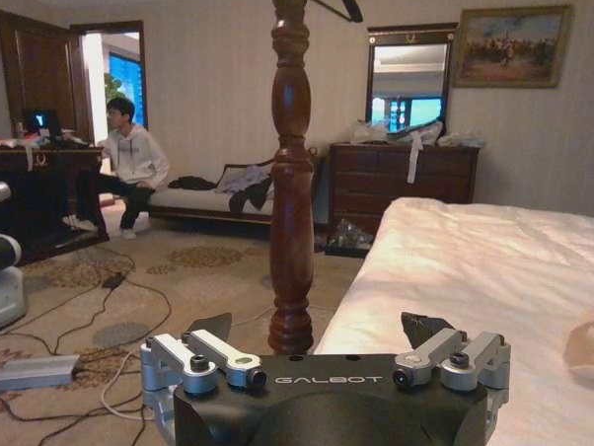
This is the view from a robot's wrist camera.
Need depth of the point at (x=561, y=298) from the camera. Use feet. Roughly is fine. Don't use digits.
Two feet.
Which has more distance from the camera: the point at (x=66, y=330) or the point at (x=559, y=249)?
The point at (x=66, y=330).
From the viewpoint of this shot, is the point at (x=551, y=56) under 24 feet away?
Yes.
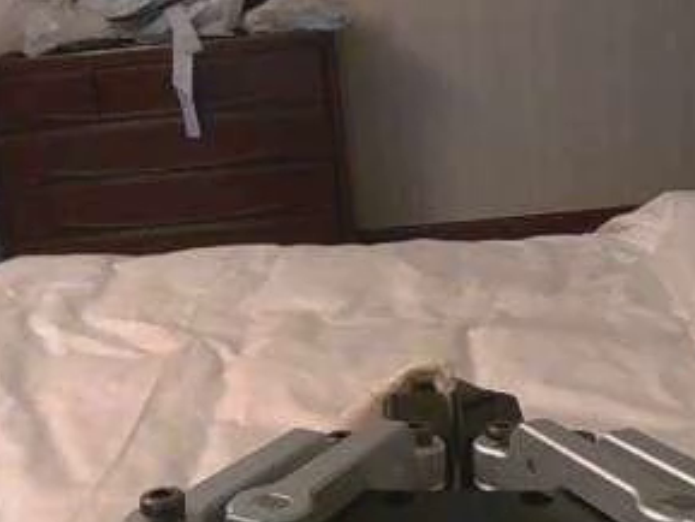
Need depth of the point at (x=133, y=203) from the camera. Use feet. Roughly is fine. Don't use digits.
Ten feet.
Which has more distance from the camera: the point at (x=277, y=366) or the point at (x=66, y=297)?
The point at (x=66, y=297).
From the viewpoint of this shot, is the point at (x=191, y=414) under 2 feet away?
No.
